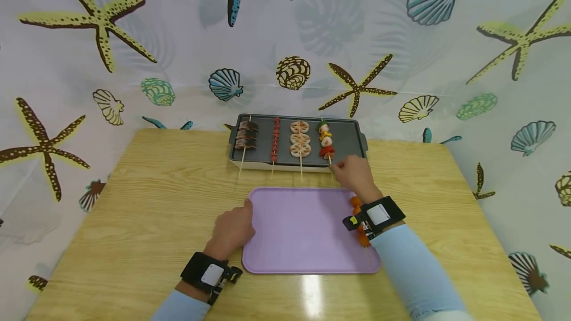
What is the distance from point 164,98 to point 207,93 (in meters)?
0.115

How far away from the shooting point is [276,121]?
2.134ft

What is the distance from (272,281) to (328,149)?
0.359 metres

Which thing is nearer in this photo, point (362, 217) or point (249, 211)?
point (362, 217)

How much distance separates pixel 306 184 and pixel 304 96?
0.870 feet

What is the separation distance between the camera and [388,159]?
0.680 metres

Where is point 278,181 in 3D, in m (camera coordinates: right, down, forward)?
(-0.014, 0.065, 0.605)

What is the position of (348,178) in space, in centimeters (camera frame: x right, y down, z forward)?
(13.5, 4.3, 47.1)

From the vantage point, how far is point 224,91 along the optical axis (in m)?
0.585

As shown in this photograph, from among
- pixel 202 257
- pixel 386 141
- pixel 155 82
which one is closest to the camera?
pixel 202 257

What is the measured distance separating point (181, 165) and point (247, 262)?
34.1 centimetres

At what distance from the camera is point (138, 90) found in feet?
1.892

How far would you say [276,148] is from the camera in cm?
58.7

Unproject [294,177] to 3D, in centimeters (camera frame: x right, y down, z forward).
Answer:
(2.9, 5.4, 61.8)

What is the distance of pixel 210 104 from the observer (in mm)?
631

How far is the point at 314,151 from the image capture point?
610 mm

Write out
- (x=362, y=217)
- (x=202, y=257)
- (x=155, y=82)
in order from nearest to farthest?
(x=202, y=257), (x=362, y=217), (x=155, y=82)

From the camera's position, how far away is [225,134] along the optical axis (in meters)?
0.714

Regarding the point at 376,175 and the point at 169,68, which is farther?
the point at 376,175

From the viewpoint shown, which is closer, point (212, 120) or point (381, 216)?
point (381, 216)

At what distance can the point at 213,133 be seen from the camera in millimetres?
713

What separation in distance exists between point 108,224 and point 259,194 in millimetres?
357

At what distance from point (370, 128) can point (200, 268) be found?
1.989ft
